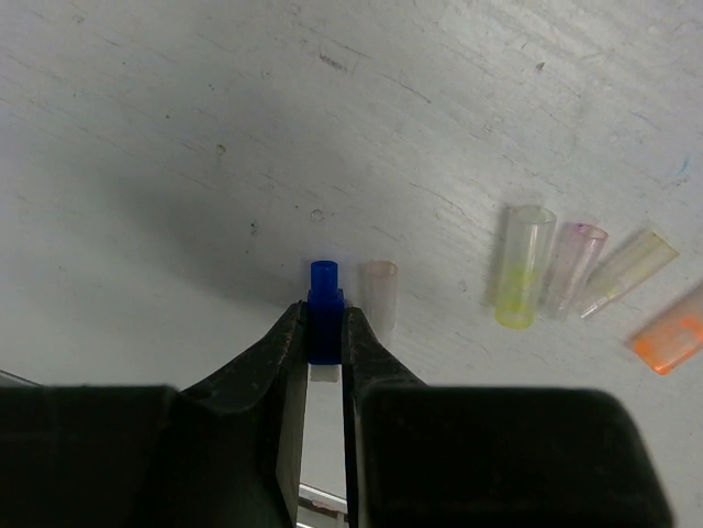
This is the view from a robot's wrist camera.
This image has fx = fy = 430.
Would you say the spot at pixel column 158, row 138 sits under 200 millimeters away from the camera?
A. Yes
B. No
A.

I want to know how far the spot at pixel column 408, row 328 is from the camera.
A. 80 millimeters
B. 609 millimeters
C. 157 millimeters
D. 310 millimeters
C.

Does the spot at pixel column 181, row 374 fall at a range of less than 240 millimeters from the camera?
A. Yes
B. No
A.

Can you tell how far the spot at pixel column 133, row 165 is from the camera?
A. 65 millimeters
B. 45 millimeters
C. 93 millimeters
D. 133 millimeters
D.

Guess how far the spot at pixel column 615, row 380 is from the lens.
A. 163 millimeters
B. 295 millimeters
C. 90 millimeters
A.

